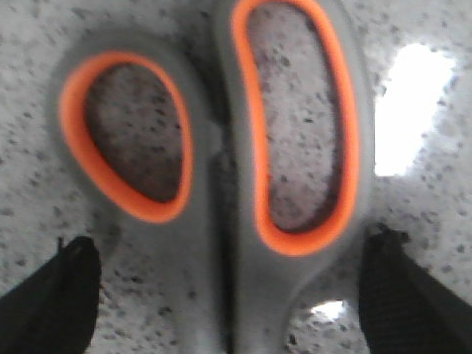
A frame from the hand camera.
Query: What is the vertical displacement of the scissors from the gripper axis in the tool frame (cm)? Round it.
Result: That's 1 centimetre down, gripper frame.
